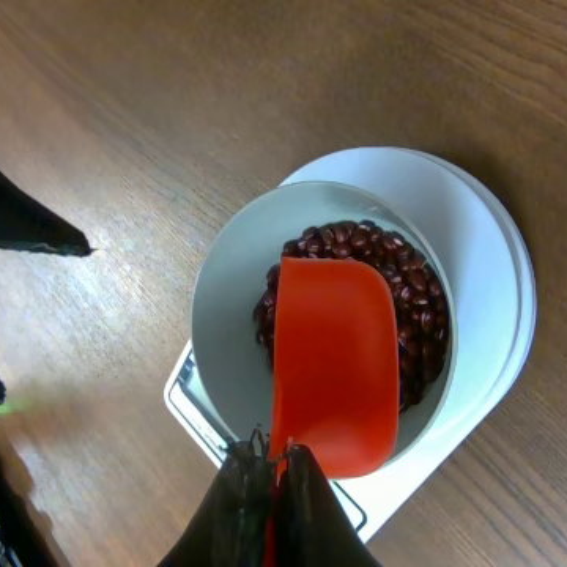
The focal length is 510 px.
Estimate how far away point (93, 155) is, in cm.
39.8
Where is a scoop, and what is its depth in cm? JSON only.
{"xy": [331, 363], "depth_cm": 11.6}
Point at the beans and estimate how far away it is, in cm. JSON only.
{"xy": [413, 300], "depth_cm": 21.9}
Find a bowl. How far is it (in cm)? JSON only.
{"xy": [229, 300], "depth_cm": 25.0}
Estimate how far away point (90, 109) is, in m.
0.40
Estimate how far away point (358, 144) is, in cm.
28.5
